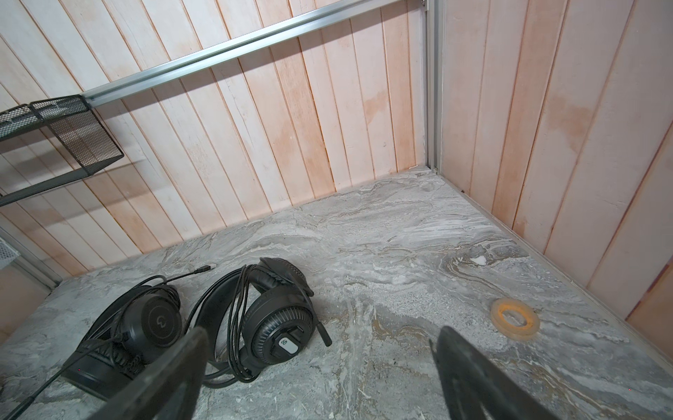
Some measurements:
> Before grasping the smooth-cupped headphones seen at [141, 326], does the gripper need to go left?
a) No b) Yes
b
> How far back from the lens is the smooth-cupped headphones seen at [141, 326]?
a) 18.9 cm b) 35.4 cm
b
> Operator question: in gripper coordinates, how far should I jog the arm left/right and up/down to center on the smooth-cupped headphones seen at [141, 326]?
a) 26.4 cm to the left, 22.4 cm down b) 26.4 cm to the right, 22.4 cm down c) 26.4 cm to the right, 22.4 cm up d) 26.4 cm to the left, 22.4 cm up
a
